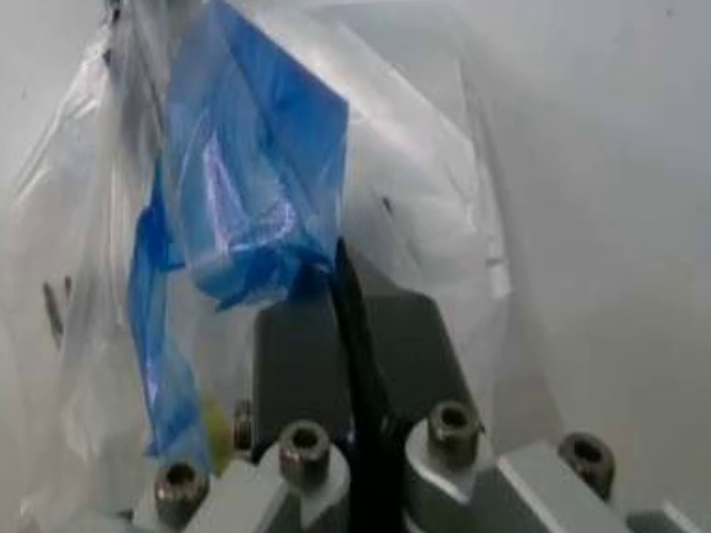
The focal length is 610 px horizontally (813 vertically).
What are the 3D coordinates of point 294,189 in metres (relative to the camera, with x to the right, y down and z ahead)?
(-0.014, -0.012, 0.131)

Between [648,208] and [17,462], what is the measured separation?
469 millimetres

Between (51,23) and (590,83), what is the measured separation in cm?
31.3

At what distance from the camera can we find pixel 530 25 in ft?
1.046

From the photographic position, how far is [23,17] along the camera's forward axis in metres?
0.364

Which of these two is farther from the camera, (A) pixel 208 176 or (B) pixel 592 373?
(B) pixel 592 373

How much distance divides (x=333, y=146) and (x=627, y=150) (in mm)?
237

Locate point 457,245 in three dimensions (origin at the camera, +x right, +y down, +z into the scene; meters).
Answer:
(0.047, -0.007, 0.300)

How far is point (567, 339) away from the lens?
0.357m

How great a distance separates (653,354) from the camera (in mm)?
352

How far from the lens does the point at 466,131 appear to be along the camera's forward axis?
0.298 meters

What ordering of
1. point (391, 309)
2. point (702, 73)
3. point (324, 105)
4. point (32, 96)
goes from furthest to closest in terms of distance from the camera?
1. point (32, 96)
2. point (702, 73)
3. point (324, 105)
4. point (391, 309)

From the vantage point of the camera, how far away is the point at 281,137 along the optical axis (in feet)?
0.447

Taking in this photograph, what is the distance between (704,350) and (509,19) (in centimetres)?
16.7

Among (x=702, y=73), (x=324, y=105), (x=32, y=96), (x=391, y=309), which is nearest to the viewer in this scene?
(x=391, y=309)

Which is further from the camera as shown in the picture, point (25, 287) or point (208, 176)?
point (25, 287)

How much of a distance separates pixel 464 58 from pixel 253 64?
203 mm

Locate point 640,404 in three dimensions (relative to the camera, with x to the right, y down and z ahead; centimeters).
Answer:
(15.6, 5.8, 36.0)

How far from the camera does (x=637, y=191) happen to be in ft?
1.087

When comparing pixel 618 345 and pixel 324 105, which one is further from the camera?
pixel 618 345

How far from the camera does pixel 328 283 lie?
0.407ft

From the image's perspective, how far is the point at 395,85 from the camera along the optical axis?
30.0cm
